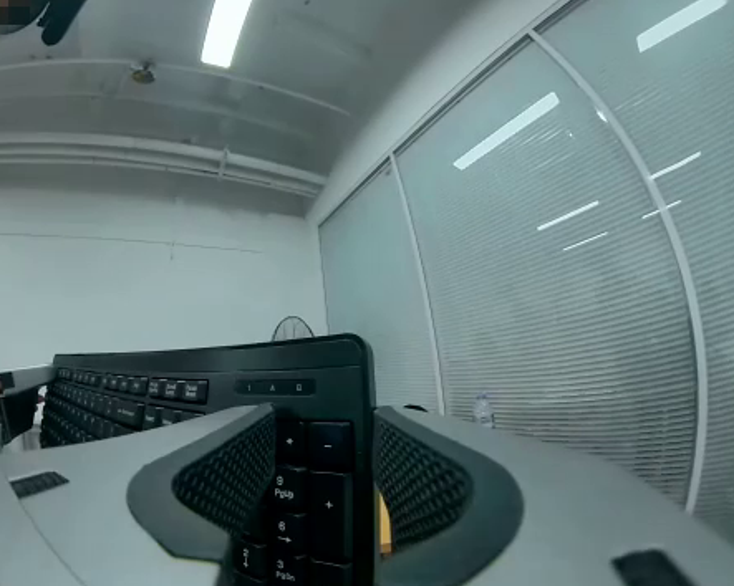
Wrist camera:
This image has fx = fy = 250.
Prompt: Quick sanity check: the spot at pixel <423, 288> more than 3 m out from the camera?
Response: no

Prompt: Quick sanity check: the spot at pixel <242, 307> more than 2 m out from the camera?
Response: no

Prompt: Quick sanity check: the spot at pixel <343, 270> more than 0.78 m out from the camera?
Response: yes

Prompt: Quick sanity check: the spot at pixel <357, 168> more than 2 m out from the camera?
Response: no

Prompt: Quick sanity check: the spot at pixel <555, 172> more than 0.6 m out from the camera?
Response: yes

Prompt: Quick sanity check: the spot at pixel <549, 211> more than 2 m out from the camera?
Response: no

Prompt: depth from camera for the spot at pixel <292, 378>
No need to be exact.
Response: That's 0.1 m.

